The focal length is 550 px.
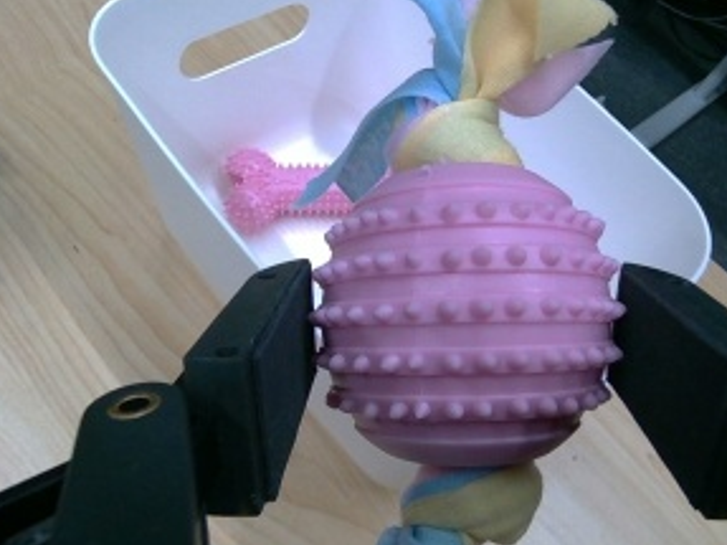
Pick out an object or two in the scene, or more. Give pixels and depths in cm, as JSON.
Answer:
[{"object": "pink studded ball", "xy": [467, 313], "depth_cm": 7.7}, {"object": "white bin", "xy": [150, 57], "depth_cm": 28.3}, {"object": "pink bone-shaped toy", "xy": [274, 191], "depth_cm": 35.4}]

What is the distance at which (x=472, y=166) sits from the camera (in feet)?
0.289

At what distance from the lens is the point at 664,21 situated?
63.76 inches

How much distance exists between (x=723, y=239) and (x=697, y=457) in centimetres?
146.7

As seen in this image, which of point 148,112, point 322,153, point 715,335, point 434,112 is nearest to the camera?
point 715,335

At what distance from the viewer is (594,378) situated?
0.085 m

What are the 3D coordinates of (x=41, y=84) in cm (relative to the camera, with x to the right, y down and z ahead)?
(-22.1, -13.0, 40.7)

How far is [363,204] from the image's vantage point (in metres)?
0.092

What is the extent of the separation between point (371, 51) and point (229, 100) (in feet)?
0.317

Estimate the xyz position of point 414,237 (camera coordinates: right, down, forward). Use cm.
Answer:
(0.8, -0.5, 8.3)

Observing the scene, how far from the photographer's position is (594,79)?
1.455 meters

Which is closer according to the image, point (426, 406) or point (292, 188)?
point (426, 406)

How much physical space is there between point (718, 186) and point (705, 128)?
20.0 cm

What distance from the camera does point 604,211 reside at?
0.292m

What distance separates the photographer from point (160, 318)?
1.119 ft

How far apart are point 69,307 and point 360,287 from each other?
0.304 m

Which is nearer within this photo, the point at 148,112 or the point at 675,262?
the point at 675,262

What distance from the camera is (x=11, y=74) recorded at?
0.408 m
